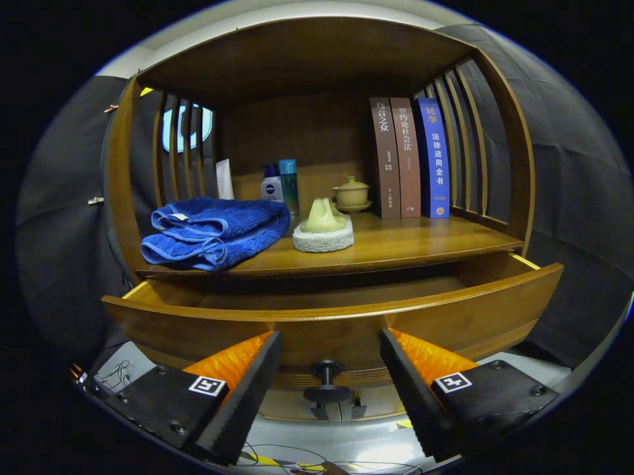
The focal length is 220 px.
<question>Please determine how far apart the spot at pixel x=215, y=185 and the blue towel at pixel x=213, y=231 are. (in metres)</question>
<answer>The direct distance between the spot at pixel x=215, y=185 and the blue towel at pixel x=213, y=231 works out to 0.284 metres.</answer>
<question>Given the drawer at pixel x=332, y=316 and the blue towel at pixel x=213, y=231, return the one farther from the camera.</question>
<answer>Of the pair the drawer at pixel x=332, y=316 and the blue towel at pixel x=213, y=231, the one farther out is the blue towel.</answer>
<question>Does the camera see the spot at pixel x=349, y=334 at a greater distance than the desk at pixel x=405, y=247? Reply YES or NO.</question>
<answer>NO</answer>
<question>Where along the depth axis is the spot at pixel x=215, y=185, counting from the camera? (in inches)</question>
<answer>From the viewpoint of this photo, the spot at pixel x=215, y=185 is 17.9 inches away.</answer>
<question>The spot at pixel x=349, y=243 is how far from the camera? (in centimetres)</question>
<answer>Measured from the camera, the spot at pixel x=349, y=243 is 24.4 centimetres away.</answer>
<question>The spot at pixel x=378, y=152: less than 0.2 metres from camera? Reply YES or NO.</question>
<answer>NO</answer>
